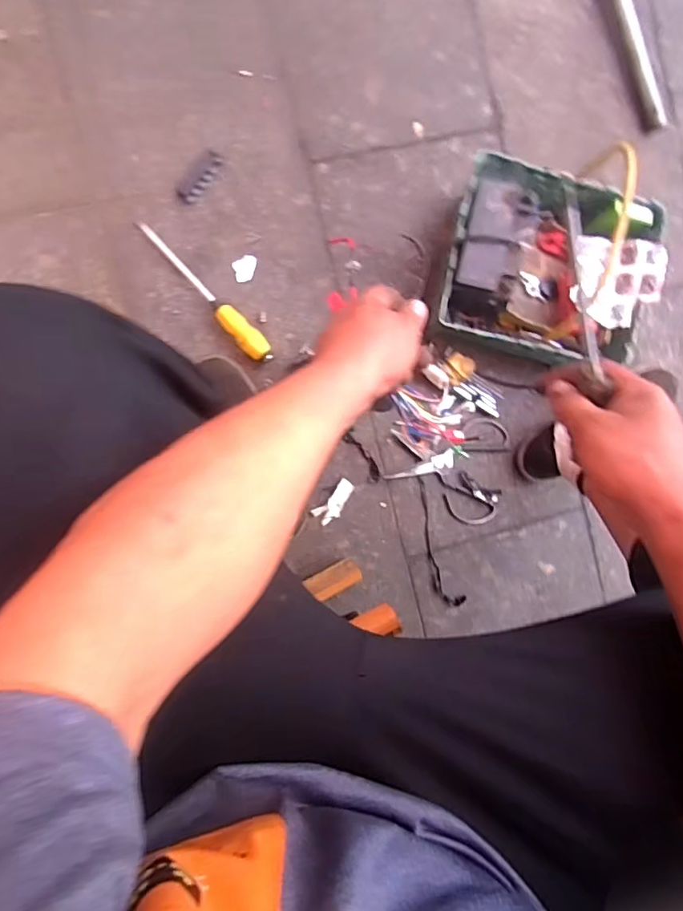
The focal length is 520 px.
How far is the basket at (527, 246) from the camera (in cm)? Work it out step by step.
Edges: (450, 239), (659, 300)
Real span parallel to the image plane ≈ 30.7 cm
Apparent span = √((659 − 450)² + (300 − 239)²) = 218 px
Depth = focal length × real span ÷ apparent span = 520 × 30.7 ÷ 218 = 73.2 cm
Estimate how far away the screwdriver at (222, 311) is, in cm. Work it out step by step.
Edges: (135, 225), (270, 359)
Real span parallel to the image plane ≈ 26.2 cm
Apparent span = √((270 − 135)² + (359 − 225)²) = 190 px
Depth = focal length × real span ÷ apparent span = 520 × 26.2 ÷ 190 = 71.7 cm
